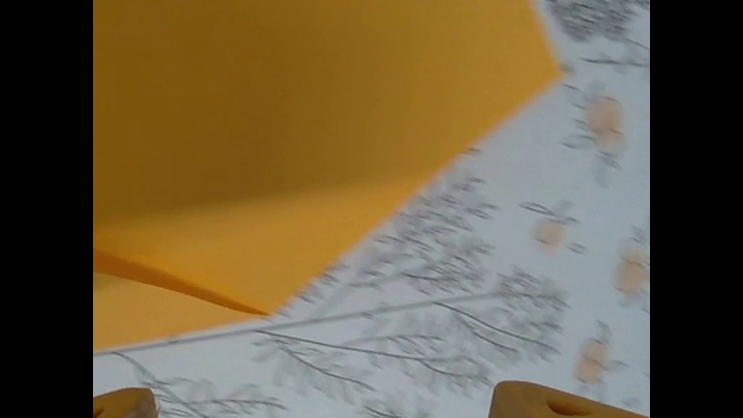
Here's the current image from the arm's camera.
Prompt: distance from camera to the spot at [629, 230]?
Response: The camera is separated from the spot at [629, 230] by 205 millimetres.

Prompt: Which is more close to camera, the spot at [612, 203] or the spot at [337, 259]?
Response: Of the spot at [612, 203] and the spot at [337, 259], the lower depth value goes to the spot at [337, 259].

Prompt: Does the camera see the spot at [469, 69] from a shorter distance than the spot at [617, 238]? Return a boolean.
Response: True

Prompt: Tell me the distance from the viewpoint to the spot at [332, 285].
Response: The depth of the spot at [332, 285] is 162 millimetres.

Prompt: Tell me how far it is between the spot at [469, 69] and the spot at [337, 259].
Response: A straight line from the spot at [469, 69] to the spot at [337, 259] would be 65 millimetres long.

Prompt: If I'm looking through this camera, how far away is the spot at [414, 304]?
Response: In this image, the depth of the spot at [414, 304] is roughly 175 millimetres.

